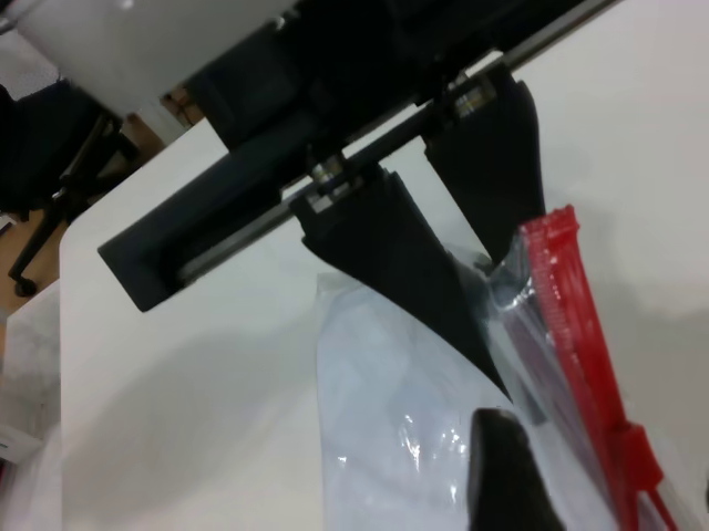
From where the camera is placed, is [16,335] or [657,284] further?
[16,335]

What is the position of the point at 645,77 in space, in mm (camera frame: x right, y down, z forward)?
(170, -111, 390)

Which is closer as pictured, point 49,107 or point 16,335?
point 16,335

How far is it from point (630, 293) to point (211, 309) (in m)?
0.291

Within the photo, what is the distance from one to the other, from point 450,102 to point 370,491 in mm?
219

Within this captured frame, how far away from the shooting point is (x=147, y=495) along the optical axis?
0.427m

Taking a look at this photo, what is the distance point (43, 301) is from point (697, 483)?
1.218 meters

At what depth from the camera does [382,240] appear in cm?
18.2

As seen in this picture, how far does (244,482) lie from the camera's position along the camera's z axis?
38.9 cm

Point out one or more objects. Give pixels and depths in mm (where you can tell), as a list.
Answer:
- dark chair [44, 145]: 2208 mm
- small red slider [636, 454]
- red strip [565, 321]

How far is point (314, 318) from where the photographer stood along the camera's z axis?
0.429 metres

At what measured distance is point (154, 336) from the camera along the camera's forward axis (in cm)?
51.3

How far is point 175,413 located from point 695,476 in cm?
31.5

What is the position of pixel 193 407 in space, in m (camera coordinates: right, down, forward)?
(-0.102, 0.090, 0.446)

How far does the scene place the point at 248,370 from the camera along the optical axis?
17.20 inches

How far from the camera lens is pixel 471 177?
0.632 feet

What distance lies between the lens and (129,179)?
68.2cm

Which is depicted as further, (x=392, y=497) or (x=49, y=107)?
(x=49, y=107)
